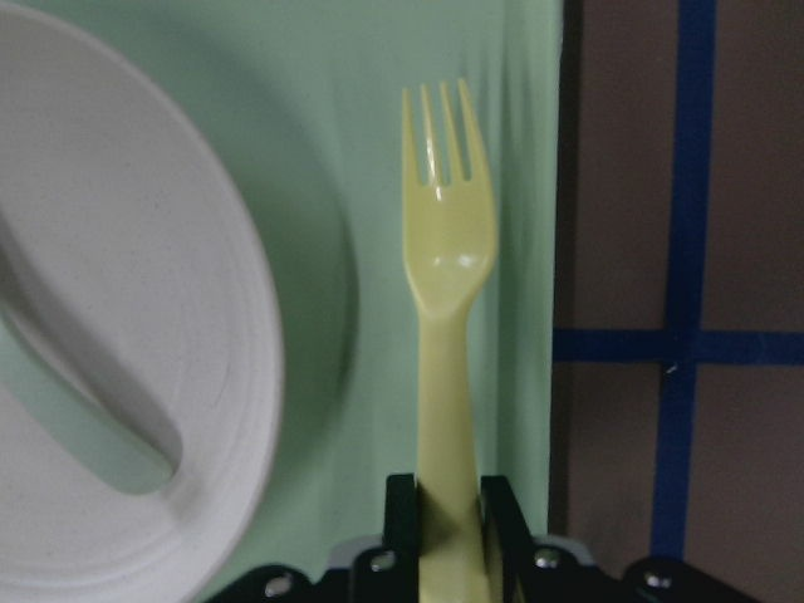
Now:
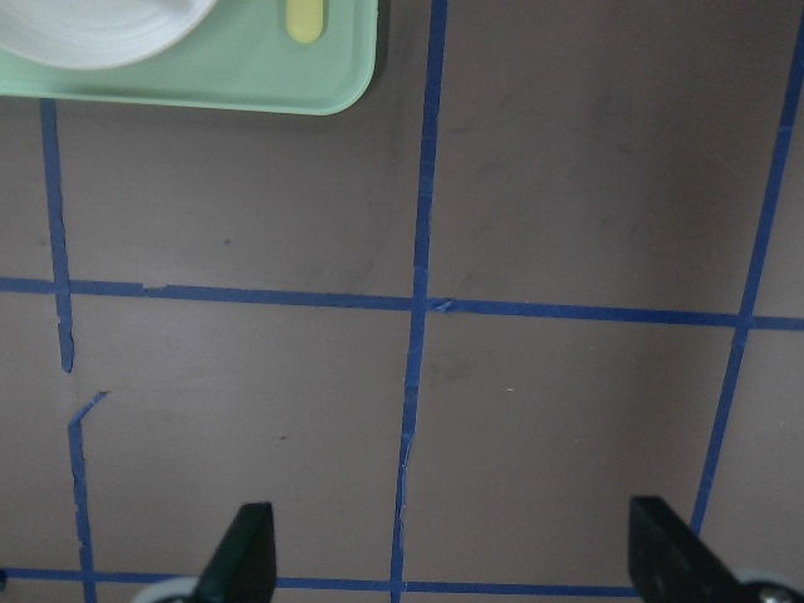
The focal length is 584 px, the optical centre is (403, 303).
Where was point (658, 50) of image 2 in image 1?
out of view
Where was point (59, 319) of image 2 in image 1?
out of view
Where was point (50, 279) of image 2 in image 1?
out of view
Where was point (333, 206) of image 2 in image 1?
out of view
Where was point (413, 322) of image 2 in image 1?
out of view
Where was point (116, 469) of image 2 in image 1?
out of view
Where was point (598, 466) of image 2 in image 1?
out of view
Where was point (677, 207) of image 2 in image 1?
out of view
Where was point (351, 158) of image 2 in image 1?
out of view
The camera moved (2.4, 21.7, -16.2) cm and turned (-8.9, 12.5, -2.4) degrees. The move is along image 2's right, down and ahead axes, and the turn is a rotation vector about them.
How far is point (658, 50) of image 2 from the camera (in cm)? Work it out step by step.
Same point in image 1: out of view, so can't triangulate
Depth ≈ 36.8 cm
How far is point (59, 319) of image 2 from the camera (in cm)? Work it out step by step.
Same point in image 1: out of view, so can't triangulate
Depth ≈ 40.3 cm
